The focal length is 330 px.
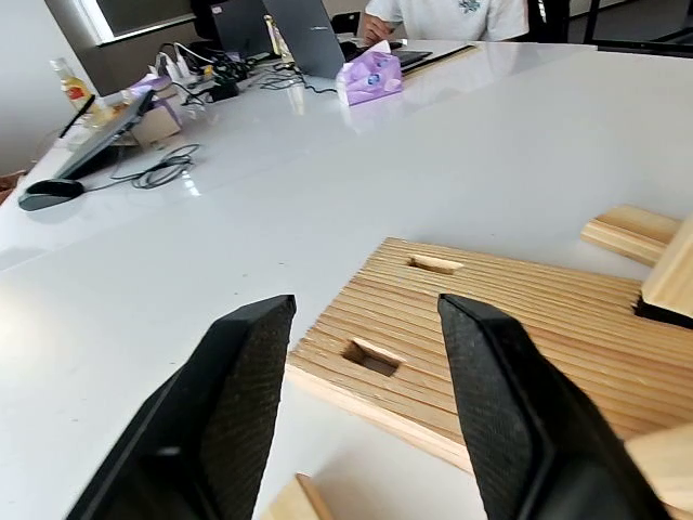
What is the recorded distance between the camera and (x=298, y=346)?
20.8cm

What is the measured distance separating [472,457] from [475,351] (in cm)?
2.6

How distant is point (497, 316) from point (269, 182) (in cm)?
44.4

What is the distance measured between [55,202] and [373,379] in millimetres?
701

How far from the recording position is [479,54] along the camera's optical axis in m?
0.773

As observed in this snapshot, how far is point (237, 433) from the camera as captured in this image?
2.46 inches

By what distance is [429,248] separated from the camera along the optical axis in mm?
254

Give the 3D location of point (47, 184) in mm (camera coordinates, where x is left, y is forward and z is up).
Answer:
(549, 579, 172)

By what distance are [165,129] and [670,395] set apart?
920 mm

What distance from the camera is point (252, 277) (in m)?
0.312

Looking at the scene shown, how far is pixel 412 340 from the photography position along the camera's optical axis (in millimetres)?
195

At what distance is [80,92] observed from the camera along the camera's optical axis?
93.9 cm

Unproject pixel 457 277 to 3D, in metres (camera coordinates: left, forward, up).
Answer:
(-0.069, 0.224, 0.002)

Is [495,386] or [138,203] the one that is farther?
[138,203]

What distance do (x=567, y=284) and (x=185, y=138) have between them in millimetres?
805

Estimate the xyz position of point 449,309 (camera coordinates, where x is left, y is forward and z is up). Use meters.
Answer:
(-0.025, 0.090, -0.008)

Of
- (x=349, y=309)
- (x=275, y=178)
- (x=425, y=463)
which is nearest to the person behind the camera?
(x=425, y=463)

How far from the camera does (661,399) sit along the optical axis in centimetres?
14.9

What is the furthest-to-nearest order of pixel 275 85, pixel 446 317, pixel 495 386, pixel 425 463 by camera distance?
pixel 275 85
pixel 425 463
pixel 446 317
pixel 495 386

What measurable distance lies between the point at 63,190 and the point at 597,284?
782 millimetres

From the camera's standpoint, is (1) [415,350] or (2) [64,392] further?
(2) [64,392]

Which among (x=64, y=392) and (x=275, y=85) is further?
(x=275, y=85)

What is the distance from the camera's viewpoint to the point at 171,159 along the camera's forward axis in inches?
24.85
